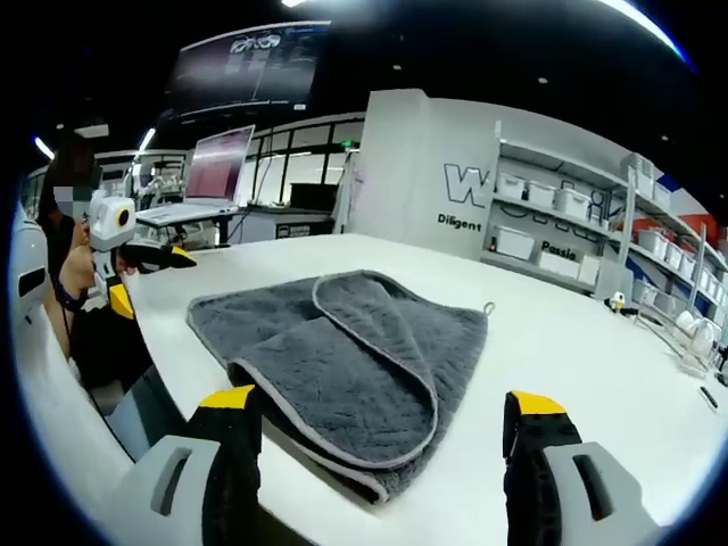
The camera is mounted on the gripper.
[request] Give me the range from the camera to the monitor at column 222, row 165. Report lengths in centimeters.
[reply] About 53.9 cm
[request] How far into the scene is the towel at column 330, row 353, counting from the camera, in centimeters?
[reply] About 22.9 cm
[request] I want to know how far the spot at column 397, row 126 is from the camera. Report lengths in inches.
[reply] About 100.6 in
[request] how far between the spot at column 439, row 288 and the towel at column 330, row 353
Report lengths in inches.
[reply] About 16.1 in
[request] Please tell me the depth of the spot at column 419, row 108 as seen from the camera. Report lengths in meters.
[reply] About 2.399 m
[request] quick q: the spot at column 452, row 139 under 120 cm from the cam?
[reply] No
